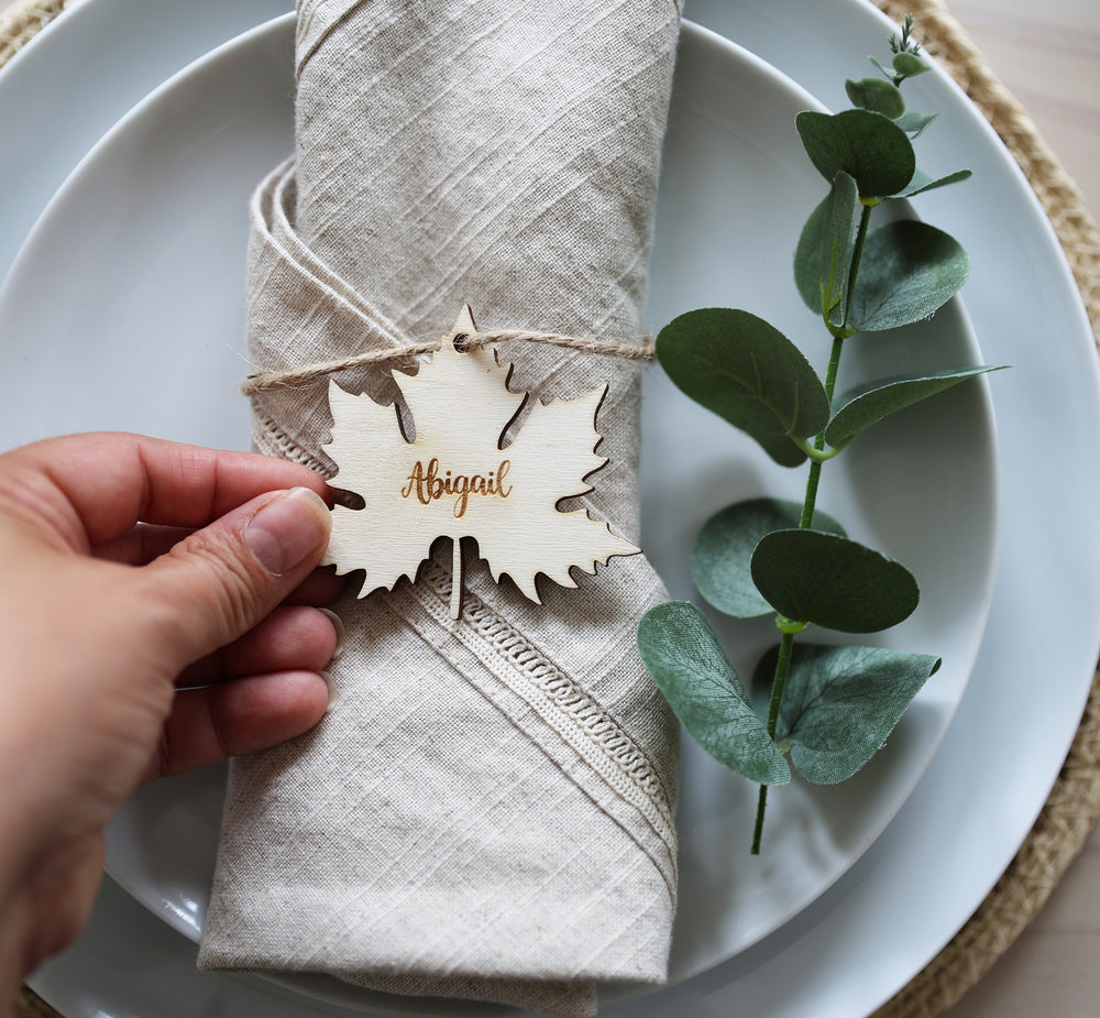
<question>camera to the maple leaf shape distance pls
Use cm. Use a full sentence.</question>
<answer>The maple leaf shape appears at a camera distance of 25.6 cm.</answer>
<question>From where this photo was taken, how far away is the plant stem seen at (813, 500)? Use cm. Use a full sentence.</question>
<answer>The plant stem seen at (813, 500) appears at a camera distance of 27.4 cm.</answer>
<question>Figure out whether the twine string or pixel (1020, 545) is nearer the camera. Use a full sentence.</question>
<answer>Between pixel (1020, 545) and the twine string, the lens is nearest to the twine string.</answer>
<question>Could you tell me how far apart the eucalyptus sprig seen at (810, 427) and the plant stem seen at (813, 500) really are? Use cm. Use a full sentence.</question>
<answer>The distance of the eucalyptus sprig seen at (810, 427) from the plant stem seen at (813, 500) is about 1.9 cm.</answer>
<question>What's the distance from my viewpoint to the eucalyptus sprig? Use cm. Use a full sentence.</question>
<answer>The distance between the lens and the eucalyptus sprig is 26.3 cm.</answer>
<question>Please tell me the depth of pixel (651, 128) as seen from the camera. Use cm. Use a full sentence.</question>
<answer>Pixel (651, 128) has a depth from the camera of 27.3 cm.</answer>
